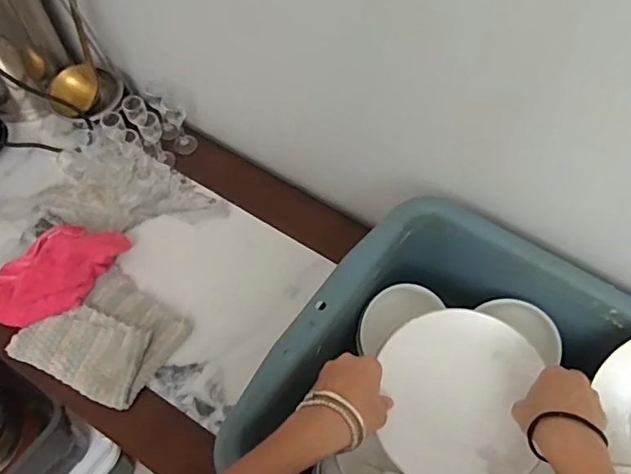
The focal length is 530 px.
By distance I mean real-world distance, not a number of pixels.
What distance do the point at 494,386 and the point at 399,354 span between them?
10.3 centimetres

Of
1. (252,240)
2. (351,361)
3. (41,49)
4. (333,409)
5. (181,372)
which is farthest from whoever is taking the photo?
(41,49)

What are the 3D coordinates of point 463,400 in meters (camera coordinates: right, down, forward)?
(0.152, 0.171, 0.519)

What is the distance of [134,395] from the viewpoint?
617mm

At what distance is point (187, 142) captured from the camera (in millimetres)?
865

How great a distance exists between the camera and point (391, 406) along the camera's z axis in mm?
505

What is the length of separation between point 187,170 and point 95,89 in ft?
0.60

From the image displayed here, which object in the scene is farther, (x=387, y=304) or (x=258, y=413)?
(x=387, y=304)

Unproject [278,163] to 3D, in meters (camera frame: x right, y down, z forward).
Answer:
(-0.053, -0.099, 0.812)

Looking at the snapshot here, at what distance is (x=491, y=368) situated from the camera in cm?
52.8

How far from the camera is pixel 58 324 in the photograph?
0.67 meters

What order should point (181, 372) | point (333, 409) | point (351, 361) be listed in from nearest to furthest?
point (333, 409) → point (351, 361) → point (181, 372)

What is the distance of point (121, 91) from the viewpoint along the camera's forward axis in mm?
869

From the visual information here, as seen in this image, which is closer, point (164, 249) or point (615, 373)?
point (615, 373)

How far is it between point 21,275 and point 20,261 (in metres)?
0.03

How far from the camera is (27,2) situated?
0.84 m

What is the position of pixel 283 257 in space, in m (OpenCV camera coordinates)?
(-0.043, 0.036, 0.738)

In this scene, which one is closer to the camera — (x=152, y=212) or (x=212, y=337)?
(x=212, y=337)

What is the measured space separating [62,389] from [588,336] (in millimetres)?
607

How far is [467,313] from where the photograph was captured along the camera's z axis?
1.803ft

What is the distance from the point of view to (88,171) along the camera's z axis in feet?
2.52

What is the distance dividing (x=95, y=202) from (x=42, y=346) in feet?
0.80

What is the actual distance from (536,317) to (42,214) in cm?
69.0
